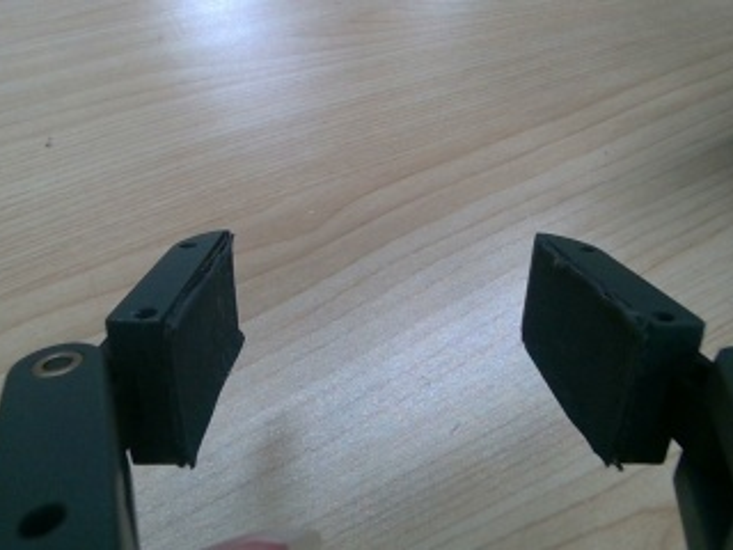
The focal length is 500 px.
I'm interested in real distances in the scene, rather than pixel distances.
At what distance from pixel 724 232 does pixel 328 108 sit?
0.156 metres

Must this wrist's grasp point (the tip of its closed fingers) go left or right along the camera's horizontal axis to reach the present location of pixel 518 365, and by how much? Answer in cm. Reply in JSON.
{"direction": "right", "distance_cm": 3.8}

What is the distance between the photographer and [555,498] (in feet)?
0.419

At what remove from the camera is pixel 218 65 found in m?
0.221

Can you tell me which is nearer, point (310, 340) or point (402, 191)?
point (310, 340)

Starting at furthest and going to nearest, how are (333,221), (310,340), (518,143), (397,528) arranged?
1. (518,143)
2. (333,221)
3. (310,340)
4. (397,528)

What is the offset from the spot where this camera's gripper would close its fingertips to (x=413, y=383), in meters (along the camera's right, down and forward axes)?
(0.007, 0.025, 0.030)

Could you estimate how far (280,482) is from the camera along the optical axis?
0.127 m

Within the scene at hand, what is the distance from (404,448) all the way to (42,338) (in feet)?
0.368

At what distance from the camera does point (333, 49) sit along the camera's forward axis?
9.09 inches

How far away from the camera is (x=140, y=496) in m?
0.123

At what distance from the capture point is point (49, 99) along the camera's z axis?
8.06 inches

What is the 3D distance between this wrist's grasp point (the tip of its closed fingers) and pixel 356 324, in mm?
42

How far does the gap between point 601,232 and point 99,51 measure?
0.230 meters

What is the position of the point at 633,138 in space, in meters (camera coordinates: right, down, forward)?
(0.108, -0.056, 0.205)

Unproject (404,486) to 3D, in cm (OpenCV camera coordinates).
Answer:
(1.0, 5.4, 12.8)

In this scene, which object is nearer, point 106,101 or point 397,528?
point 397,528

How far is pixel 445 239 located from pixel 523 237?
1.08 inches

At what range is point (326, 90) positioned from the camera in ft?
0.702

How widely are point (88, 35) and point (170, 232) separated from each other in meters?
0.135

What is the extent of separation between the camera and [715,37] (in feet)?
0.814

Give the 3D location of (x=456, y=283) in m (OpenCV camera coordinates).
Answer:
(0.029, 0.003, 0.163)

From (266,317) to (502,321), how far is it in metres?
0.073

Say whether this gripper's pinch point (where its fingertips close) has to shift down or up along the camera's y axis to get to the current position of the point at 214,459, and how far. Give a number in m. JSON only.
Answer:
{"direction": "down", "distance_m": 0.042}

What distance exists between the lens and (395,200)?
0.181 m

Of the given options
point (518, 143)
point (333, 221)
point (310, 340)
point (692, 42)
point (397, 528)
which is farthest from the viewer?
point (692, 42)
